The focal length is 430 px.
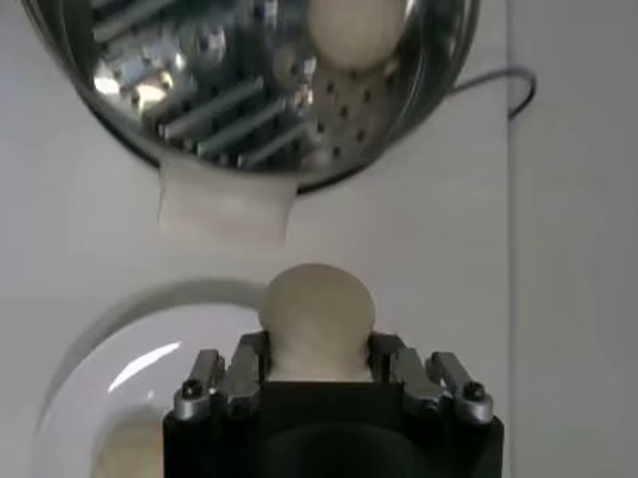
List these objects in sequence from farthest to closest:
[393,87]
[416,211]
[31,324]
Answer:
[416,211] → [31,324] → [393,87]

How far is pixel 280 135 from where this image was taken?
33.0 cm

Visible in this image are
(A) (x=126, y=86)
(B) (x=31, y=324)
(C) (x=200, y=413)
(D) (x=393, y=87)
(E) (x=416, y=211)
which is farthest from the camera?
(E) (x=416, y=211)

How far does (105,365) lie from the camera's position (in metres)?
0.392

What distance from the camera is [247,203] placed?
0.264m

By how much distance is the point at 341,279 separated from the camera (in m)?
0.236

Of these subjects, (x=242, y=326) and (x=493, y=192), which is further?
(x=493, y=192)

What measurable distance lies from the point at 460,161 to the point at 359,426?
438 mm

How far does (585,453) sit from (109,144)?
2.096 feet

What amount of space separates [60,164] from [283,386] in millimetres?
383

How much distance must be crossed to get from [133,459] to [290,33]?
38.4 centimetres

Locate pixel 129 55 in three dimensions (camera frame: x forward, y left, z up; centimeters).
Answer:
(30.4, 13.7, 13.3)

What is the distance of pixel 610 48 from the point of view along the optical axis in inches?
22.99

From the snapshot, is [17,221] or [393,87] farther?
[17,221]

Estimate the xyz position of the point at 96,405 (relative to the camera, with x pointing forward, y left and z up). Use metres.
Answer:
(0.393, 0.210, -0.158)

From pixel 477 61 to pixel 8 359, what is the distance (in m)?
0.613

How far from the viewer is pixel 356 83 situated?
34.8 cm

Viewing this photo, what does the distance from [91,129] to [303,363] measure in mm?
354

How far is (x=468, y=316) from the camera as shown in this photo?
1.645 ft

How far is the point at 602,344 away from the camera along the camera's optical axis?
536 millimetres

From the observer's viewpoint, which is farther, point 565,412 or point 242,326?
point 565,412

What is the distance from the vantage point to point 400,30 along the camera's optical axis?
13.13 inches

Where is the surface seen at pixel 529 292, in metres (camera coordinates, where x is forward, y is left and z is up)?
(0.521, -0.249, -0.064)
